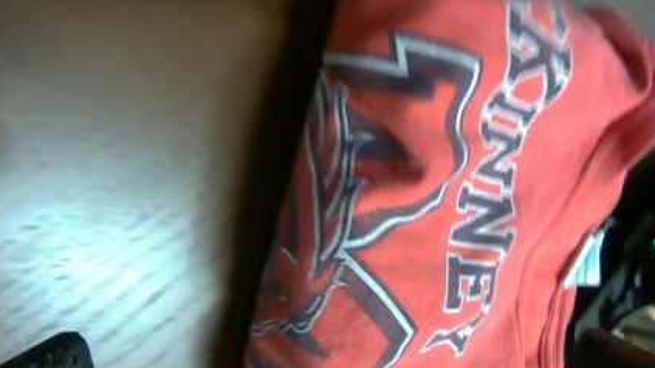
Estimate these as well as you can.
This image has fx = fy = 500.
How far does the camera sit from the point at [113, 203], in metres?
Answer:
It's roughly 0.148 m from the lens.
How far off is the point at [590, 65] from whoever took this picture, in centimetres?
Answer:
Roughly 19.4 cm.
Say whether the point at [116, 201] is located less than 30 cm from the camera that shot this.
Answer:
Yes.
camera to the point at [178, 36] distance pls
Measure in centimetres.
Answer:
14.5 cm, roughly.
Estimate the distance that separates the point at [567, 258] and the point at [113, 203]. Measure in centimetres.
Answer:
Roughly 23.4 cm in a straight line.
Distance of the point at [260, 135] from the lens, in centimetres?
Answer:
17.3 cm.
